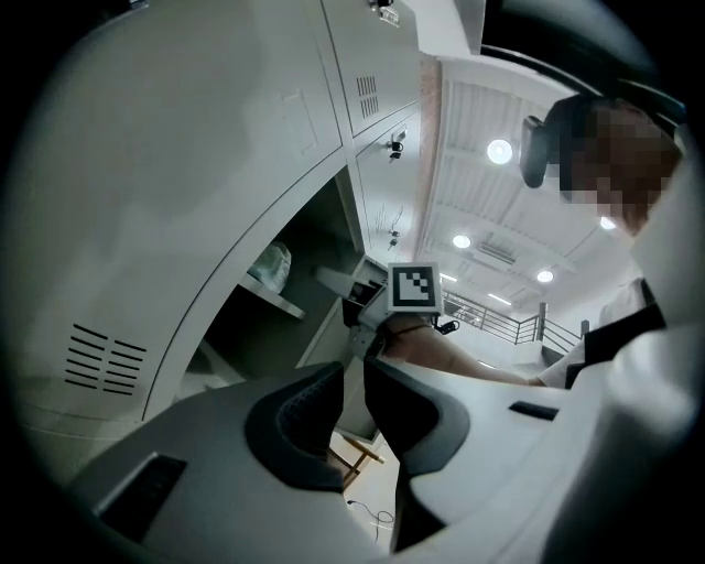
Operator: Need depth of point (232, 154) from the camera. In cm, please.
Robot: 9.7 centimetres
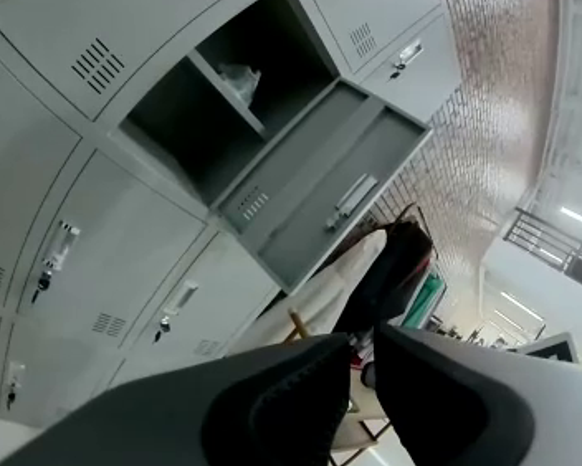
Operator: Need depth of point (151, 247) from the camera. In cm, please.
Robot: 53.0 centimetres
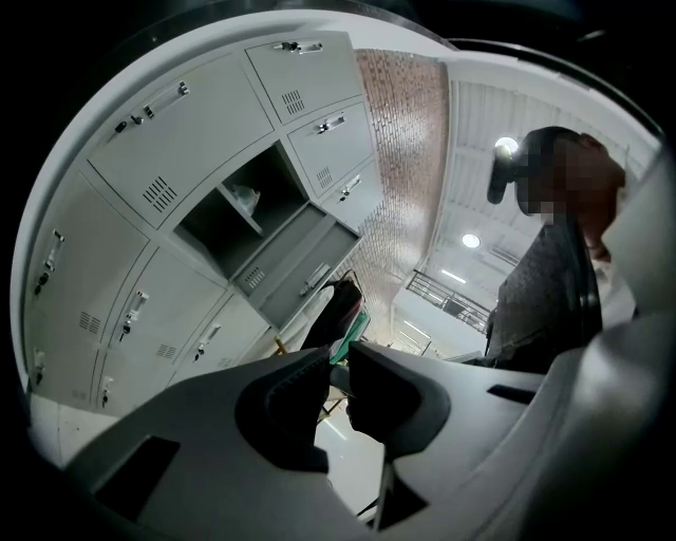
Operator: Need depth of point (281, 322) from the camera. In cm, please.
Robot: 46.2 centimetres
